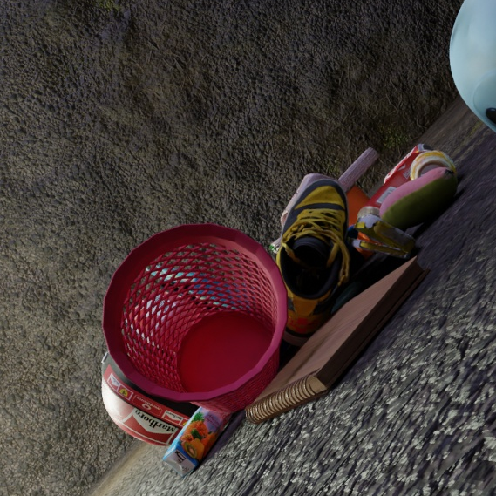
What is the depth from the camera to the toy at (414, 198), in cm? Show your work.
Opposite edges: (381, 219), (457, 179)
Real size across the line of sight ≈ 10.8 cm
Size in pixels = √((457 − 381)² + (219 − 179)²) = 86 px
Focal length ≈ 800 px
Depth = focal length × real size / size in pixels = 800 × 10.8 / 86 = 100.5 cm
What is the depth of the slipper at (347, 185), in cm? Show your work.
Opposite edges: (272, 253), (377, 151)
Real size across the line of sight ≈ 23.2 cm
Size in pixels = √((377 − 272)² + (253 − 151)²) = 146 px
Depth = focal length × real size / size in pixels = 800 × 23.2 / 146 = 127.1 cm
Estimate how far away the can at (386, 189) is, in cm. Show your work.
Opposite edges: (429, 147), (354, 227)
Real size across the line of sight ≈ 16.5 cm
Size in pixels = √((429 − 354)² + (227 − 147)²) = 110 px
Depth = focal length × real size / size in pixels = 800 × 16.5 / 110 = 120.0 cm
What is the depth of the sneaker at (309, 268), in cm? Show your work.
Opposite edges: (307, 176), (318, 328)
Real size across the line of sight ≈ 18.4 cm
Size in pixels = √((318 − 307)² + (328 − 176)²) = 152 px
Depth = focal length × real size / size in pixels = 800 × 18.4 / 152 = 96.8 cm
